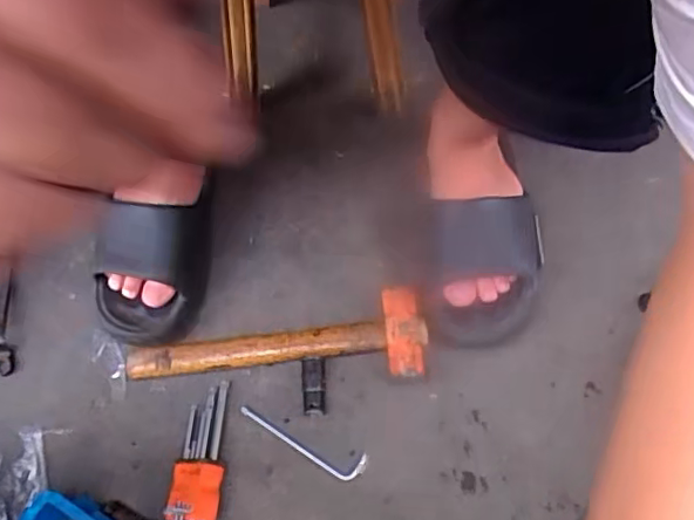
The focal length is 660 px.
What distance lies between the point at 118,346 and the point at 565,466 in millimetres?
465

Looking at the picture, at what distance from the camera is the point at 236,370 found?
2.210 ft

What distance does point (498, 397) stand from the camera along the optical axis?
25.75 inches

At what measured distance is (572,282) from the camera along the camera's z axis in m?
0.686

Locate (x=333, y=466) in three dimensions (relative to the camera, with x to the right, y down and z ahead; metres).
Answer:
(-0.013, 0.199, 0.631)

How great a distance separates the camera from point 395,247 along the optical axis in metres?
0.698

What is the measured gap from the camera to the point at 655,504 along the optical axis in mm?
264

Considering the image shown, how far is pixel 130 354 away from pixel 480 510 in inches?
14.82

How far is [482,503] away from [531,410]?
102 mm

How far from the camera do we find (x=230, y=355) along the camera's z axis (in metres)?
0.664

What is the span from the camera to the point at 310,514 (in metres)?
0.621

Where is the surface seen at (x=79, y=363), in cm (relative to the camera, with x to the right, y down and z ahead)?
(-28.0, 10.9, 68.6)

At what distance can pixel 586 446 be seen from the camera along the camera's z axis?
0.626 metres

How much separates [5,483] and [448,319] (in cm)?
45.8

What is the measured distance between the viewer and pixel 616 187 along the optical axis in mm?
707

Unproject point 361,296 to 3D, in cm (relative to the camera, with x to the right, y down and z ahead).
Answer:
(1.5, 3.9, 69.3)

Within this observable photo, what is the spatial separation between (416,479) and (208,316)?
10.66 inches

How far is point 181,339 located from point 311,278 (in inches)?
5.91
